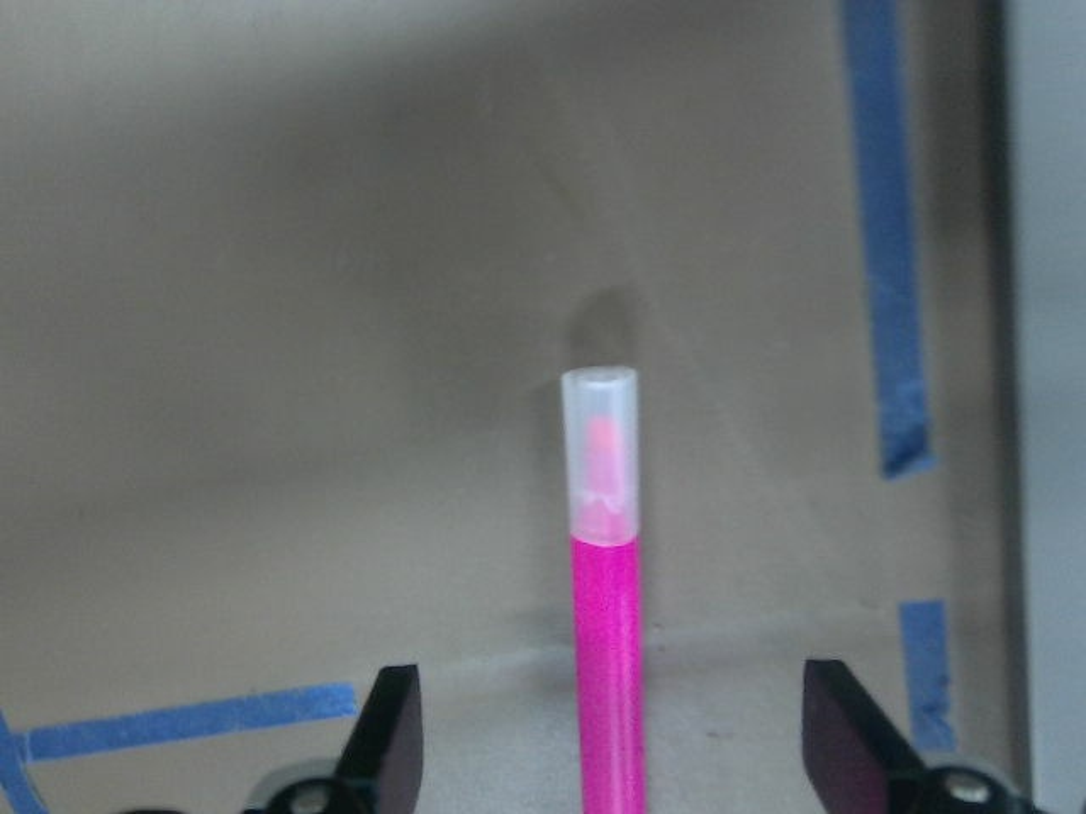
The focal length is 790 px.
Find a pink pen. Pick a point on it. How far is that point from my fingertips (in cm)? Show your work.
Where the fingertips would meet: at (608, 692), depth ≈ 16.0 cm
Pink pen: at (598, 394), depth ≈ 16.2 cm
Ahead = object depth − fingertip depth = 16.2 − 16.0 = 0.2 cm
Right of the fingertips ≈ -0.2 cm
Down from the fingertips ≈ -6.1 cm
Straight-line distance = √(ahead² + right² + down²) = √(0.2² + (-0.2)² + (-6.1)²) = 6.1 cm
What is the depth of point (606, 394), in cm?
16.3
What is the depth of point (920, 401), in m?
0.166
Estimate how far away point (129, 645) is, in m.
0.200
